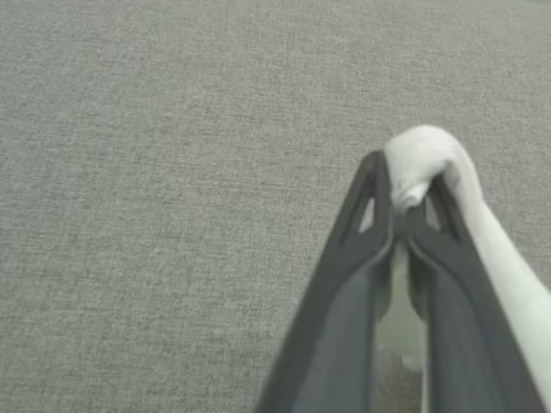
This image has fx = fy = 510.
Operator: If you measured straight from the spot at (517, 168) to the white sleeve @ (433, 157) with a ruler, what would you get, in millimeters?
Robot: 168 mm.
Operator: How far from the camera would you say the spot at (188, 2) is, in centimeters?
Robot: 30.8 cm.
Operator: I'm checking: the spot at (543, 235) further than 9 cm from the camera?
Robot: Yes.
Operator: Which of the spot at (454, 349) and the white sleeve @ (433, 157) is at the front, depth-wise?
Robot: The spot at (454, 349).
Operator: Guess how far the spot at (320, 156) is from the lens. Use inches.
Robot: 9.0 in.
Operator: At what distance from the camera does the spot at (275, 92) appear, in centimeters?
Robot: 25.5 cm.
